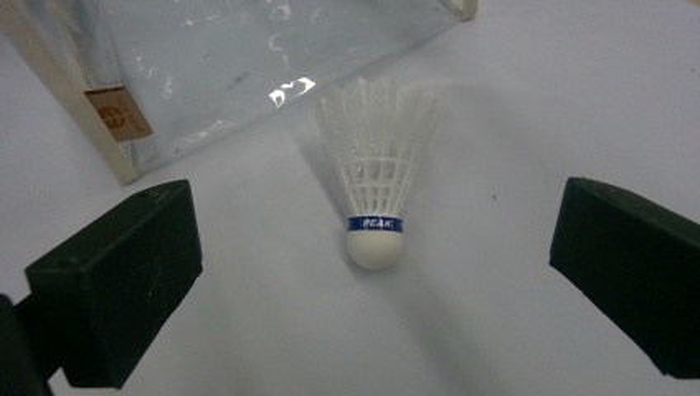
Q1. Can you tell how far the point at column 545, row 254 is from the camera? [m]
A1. 0.171 meters

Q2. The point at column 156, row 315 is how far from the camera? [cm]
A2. 7.1 centimeters

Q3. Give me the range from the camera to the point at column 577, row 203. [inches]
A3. 3.2 inches

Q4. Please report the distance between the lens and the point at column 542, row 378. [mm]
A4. 149 millimeters

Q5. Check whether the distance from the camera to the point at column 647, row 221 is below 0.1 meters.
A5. yes

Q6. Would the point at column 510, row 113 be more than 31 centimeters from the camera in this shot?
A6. no

